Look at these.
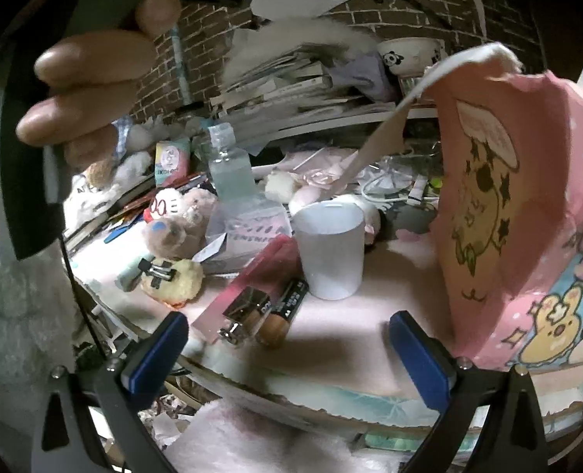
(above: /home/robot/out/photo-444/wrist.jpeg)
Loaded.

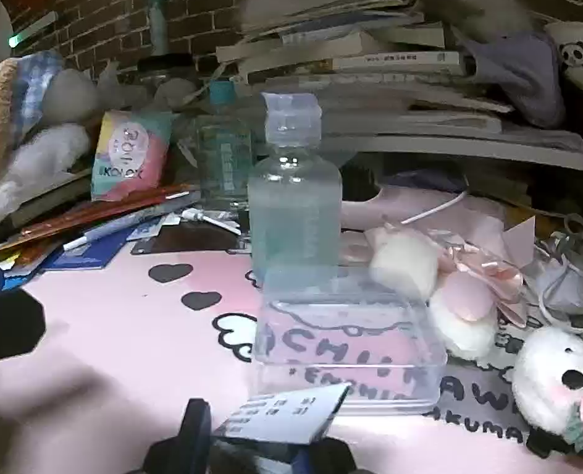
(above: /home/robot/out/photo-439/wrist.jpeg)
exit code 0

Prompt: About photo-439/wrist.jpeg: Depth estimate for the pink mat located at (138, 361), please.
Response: approx. 15.4 centimeters

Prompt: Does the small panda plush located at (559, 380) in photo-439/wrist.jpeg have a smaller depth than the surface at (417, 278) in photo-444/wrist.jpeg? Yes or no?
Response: yes

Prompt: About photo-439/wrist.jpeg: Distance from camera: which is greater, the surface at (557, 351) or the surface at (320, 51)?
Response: the surface at (320, 51)

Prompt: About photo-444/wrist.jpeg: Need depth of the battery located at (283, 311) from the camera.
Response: approx. 13.5 centimeters

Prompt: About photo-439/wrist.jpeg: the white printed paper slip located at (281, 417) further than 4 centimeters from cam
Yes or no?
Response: yes

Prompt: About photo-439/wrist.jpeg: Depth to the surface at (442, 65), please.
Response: approx. 28.5 centimeters

